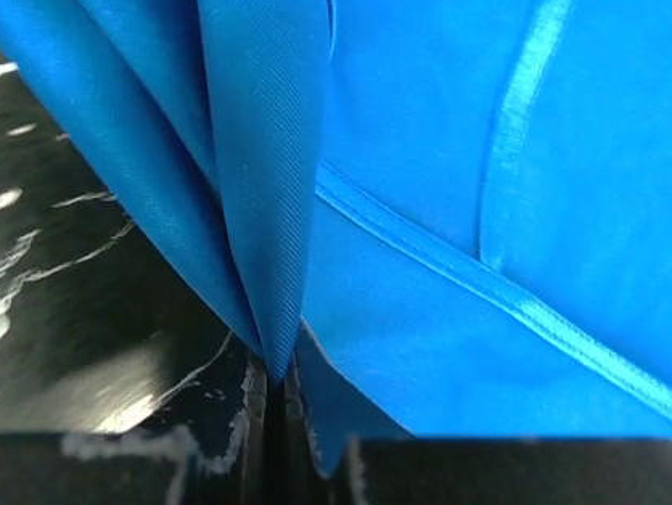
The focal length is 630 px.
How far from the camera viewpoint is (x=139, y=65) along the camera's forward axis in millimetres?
116

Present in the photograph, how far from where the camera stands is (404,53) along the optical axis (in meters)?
0.16

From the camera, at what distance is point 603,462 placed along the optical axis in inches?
1.33

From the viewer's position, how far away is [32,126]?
128 millimetres

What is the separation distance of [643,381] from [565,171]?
3.44 inches

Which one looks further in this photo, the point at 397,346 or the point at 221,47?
the point at 397,346

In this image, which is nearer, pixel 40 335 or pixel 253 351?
pixel 253 351

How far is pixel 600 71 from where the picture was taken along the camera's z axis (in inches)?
7.58

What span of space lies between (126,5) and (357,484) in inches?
4.04

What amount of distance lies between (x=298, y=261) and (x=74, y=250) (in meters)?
0.06

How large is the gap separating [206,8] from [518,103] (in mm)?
105

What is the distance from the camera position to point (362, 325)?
17.3 cm

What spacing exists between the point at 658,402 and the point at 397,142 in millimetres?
146

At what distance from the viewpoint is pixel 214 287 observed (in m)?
0.12

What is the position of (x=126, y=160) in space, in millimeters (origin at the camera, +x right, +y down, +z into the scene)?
(-41, -18, 118)

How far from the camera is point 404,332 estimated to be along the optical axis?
0.18m

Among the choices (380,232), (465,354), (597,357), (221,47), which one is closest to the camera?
(221,47)

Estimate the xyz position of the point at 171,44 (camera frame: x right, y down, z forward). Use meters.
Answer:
(-0.031, -0.039, 0.116)

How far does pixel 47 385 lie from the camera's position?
0.14 meters

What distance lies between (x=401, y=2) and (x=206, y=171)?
70mm

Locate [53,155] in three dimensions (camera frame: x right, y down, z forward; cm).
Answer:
(-6.1, -2.1, 13.1)

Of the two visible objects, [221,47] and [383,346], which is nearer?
[221,47]

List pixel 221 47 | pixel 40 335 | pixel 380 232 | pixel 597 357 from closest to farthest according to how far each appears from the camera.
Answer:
1. pixel 221 47
2. pixel 40 335
3. pixel 380 232
4. pixel 597 357
